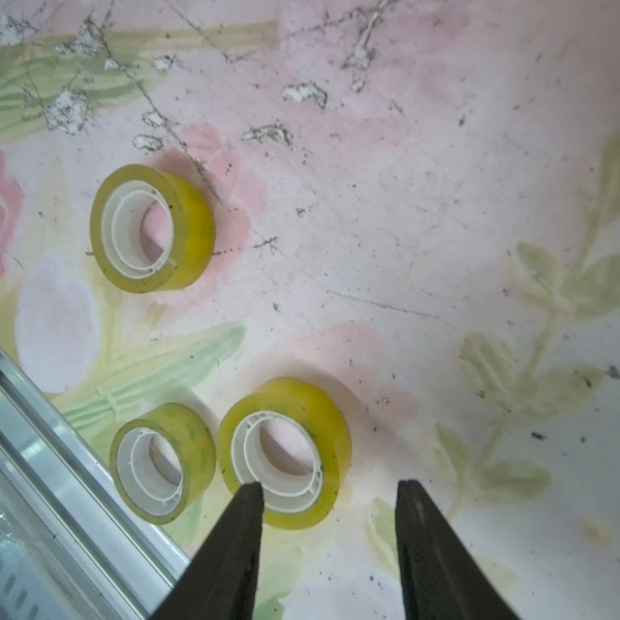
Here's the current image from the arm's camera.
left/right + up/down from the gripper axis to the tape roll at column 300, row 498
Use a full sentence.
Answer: The in-plane displacement from the gripper axis to the tape roll at column 300, row 498 amounts to 0.9 cm to the left and 2.6 cm down.
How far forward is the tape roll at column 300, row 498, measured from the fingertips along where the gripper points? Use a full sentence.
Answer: For the fingertips to be even with the tape roll at column 300, row 498, the arm must advance 2.0 cm.
